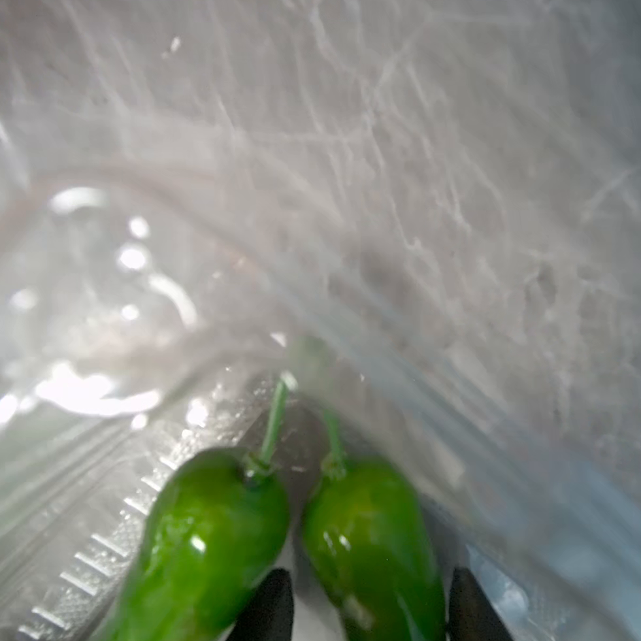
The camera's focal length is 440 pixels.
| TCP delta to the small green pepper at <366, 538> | left 0.1 centimeters, then up 2.3 centimeters, then back 0.6 centimeters |
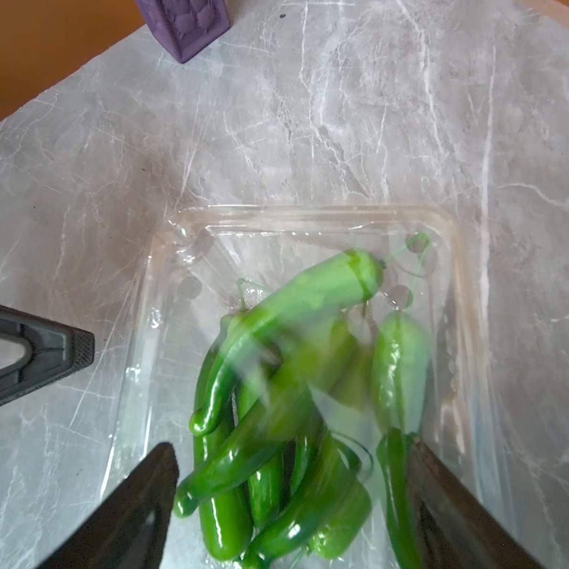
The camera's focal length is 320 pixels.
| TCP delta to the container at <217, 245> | left 4.8 centimeters, then up 1.3 centimeters, then forward 13.3 centimeters |
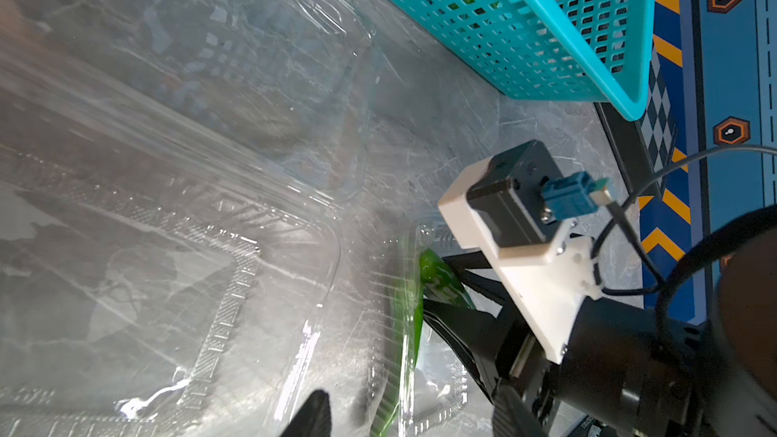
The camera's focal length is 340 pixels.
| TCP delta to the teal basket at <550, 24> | right 7.2 centimeters, then up 8.9 centimeters, then forward 14.5 centimeters |
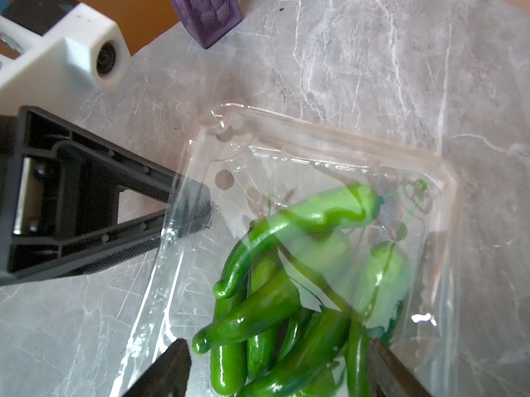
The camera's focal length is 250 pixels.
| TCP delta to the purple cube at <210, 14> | left 7.2 centimeters, then up 14.6 centimeters, then forward 26.1 centimeters |
